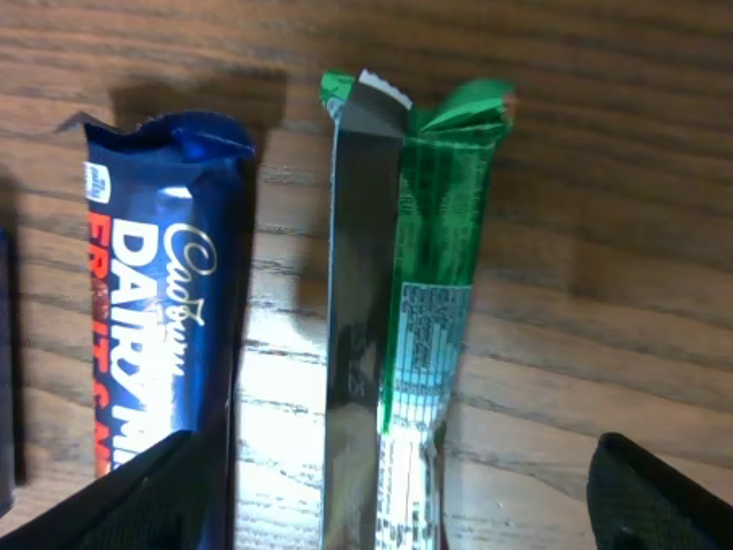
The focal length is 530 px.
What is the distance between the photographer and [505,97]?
3.97 inches

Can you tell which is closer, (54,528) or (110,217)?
(54,528)

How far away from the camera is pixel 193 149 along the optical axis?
10.6 cm

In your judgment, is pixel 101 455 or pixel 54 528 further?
pixel 101 455

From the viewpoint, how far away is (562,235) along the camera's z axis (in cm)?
11.4

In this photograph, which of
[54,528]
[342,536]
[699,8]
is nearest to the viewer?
[54,528]

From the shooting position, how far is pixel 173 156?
10.6cm

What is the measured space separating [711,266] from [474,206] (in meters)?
0.058

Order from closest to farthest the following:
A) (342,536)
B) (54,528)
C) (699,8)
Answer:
1. (54,528)
2. (699,8)
3. (342,536)

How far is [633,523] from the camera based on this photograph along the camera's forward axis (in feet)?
0.252

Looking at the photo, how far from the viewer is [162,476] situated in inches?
3.18

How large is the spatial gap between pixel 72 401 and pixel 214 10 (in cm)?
10.4

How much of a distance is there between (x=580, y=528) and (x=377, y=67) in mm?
123

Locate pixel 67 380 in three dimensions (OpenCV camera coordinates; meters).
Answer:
(-0.078, 0.028, 0.140)

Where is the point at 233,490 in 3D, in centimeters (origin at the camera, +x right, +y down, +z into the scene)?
(-3.5, 5.8, 14.2)

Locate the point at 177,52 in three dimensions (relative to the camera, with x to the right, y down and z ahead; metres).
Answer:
(-0.041, -0.048, 0.115)

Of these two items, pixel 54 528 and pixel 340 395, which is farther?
pixel 340 395

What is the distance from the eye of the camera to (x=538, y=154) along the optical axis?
0.111 m

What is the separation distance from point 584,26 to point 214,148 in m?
0.079

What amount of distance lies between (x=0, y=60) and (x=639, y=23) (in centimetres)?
13.8

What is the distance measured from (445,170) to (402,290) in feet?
0.078

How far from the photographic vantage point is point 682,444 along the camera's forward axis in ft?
0.402

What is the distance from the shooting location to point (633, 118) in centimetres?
10.6
